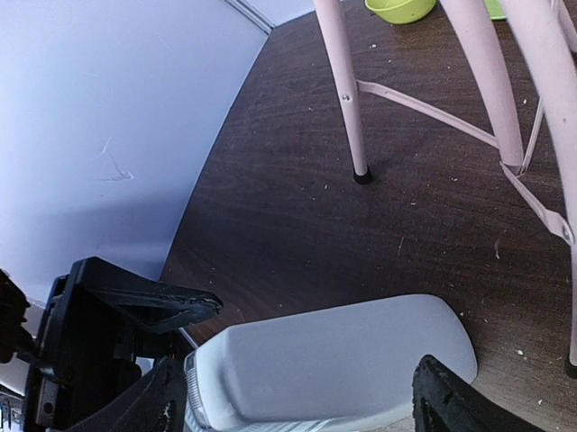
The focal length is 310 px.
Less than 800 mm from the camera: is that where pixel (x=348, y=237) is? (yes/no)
Yes.

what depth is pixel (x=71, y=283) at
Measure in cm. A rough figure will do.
13 cm.

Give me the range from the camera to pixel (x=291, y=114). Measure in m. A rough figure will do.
0.48 m.

